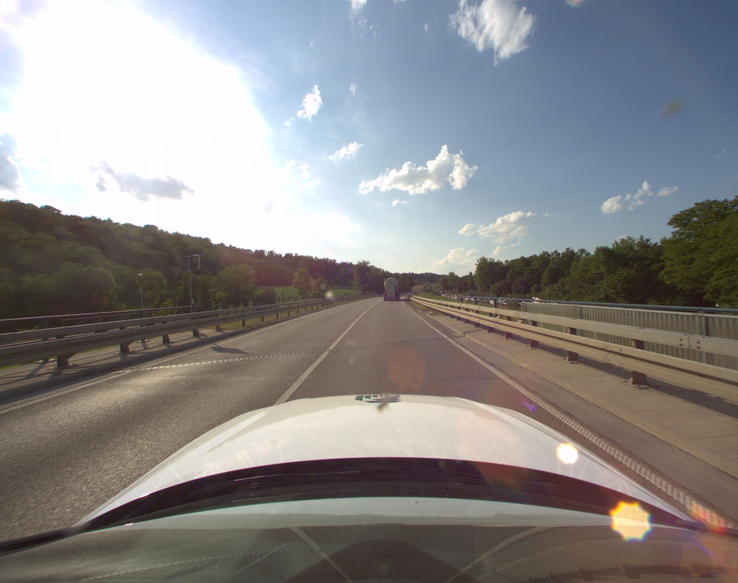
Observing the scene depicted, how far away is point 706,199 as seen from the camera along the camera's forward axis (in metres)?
39.0

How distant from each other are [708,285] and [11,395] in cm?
5230

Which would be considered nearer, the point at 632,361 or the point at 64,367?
the point at 632,361

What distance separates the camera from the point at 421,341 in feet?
28.5

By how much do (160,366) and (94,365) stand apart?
1.26 metres

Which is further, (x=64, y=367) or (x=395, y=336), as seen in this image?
(x=395, y=336)

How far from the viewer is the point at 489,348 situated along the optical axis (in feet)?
23.7

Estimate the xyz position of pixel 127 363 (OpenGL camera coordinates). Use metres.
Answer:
(-5.50, -1.62, -6.17)

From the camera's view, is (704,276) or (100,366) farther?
(704,276)

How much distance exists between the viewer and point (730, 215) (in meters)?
33.4

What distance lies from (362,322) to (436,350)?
692cm

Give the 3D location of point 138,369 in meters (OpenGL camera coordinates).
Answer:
(-4.91, -1.63, -5.75)

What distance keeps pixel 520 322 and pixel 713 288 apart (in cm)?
5252

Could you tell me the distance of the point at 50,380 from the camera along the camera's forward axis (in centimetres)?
493

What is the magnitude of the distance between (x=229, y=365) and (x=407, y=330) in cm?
697

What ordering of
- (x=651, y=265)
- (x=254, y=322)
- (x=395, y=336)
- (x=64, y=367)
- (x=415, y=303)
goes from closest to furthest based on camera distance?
(x=64, y=367) → (x=395, y=336) → (x=254, y=322) → (x=415, y=303) → (x=651, y=265)

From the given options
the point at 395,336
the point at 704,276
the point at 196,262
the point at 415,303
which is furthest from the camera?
the point at 704,276

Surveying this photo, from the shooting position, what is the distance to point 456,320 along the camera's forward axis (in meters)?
13.0

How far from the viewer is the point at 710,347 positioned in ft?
9.86

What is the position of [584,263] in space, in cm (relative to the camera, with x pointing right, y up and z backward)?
(5098, 632, -6704)

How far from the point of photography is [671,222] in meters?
42.4

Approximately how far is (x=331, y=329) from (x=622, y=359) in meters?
9.55

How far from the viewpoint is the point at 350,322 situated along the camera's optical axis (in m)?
14.1
